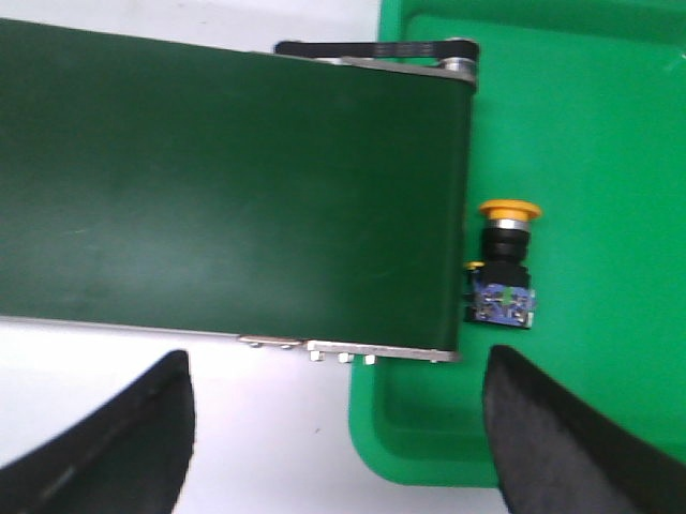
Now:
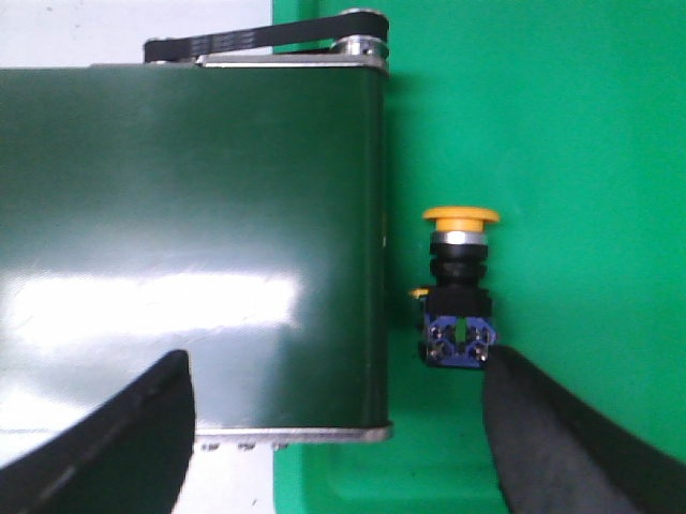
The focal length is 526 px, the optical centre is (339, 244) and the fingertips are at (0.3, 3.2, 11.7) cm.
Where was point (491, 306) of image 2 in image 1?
[530, 280]
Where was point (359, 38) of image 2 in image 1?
[459, 59]
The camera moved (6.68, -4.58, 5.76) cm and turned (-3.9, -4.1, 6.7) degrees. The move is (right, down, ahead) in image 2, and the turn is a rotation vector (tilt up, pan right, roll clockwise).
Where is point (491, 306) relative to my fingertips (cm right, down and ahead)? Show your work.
Same point in image 1: (530, 280)
Lens distortion: small
Corrected for the turn = (530, 280) rotated by (3.9, 4.1, -6.7) degrees = (574, 219)
Parallax in y = 219 - 306 = -87 px
Pixels from centre = 219 - 244 = -25 px
Depth = (focal length * move down - pixels from centre * move ahead) / parallax = (526 * (-4.58) - (-25) * 5.76) / (-87) = (-2409.08 - (-144)) / (-87) = -2265.08 / (-87) = 26.0 cm
Right of the camera = (x - centre x) * depth / focal length = (491 - 339) * 26.0 / 526 = 7.5 cm
Down from the camera = (y - centre y) * depth / focal length = (306 - 244) * 26.0 / 526 = 3.1 cm
From the fingertips = (right, down, depth) - fingertips = (7.5, 3.1, 26.0) - (0.3, 3.2, 11.7) = (7.2, -0.1, 14.3) cm
Would closing now pinch that exact spot? no
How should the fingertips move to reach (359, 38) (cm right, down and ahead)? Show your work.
Same point in image 1: (459, 59)
Lens distortion: small
Corrected for the turn = (459, 59) rotated by (3.9, 4.1, -6.7) degrees = (477, -2)
Parallax in x = 477 - 359 = 118 px
Pixels from centre = 477 - 339 = 138 px
Depth = (focal length * move right - pixels from centre * move ahead) / parallax = (526 * 6.68 - 138 * 5.76) / 118 = (3513.68 - 794.88) / 118 = 2718.8 / 118 = 23.0 cm
Right of the camera = (x - centre x) * depth / focal length = (359 - 339) * 23.0 / 526 = 0.9 cm
Down from the camera = (y - centre y) * depth / focal length = (38 - 244) * 23.0 / 526 = -9.0 cm
From the fingertips = (right, down, depth) - fingertips = (0.9, -9.0, 23.0) - (0.3, 3.2, 11.7) = (0.6, -12.2, 11.3) cm
Would closing now pinch that exact spot? no
